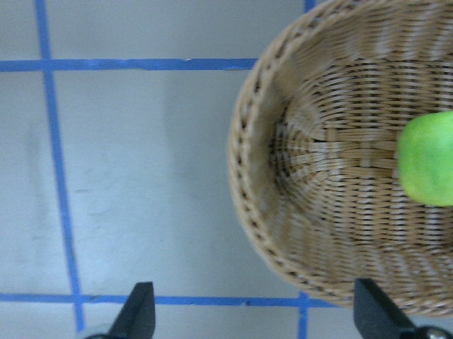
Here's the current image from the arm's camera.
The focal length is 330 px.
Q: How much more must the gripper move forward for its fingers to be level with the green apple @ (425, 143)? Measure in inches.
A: ~3.8 in
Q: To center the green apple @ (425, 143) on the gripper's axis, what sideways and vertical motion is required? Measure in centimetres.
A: Right by 13.7 cm, up by 6.8 cm
